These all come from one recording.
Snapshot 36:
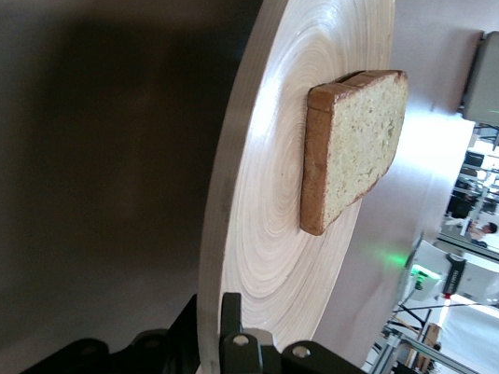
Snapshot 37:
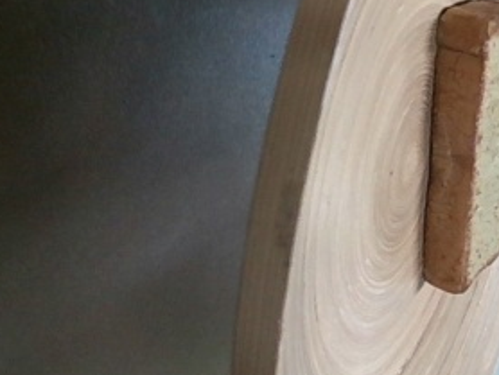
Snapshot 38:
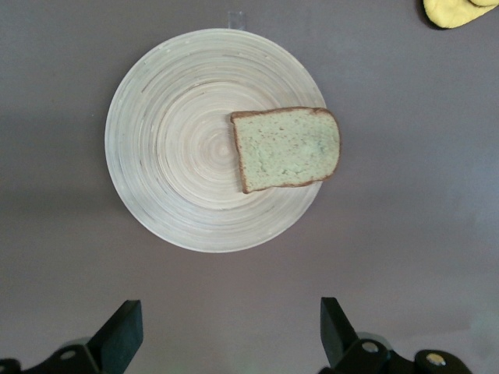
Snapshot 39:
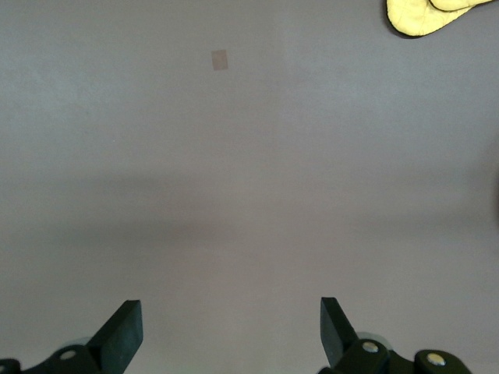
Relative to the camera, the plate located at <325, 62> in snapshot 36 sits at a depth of 7.6 inches.
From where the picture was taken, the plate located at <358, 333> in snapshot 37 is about 7.6 inches away.
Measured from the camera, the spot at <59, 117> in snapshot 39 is 19.6 inches away.
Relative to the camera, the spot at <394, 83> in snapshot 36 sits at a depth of 9.9 inches.
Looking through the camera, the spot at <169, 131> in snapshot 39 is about 19.8 inches away.
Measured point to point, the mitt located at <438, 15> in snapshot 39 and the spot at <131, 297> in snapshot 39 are 27.8 inches apart.
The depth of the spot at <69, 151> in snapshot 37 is 7.9 inches.
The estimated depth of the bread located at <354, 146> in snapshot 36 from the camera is 8.7 inches.
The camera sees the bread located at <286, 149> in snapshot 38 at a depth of 16.6 inches.
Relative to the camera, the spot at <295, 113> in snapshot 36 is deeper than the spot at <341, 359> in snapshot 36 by 2.7 inches.
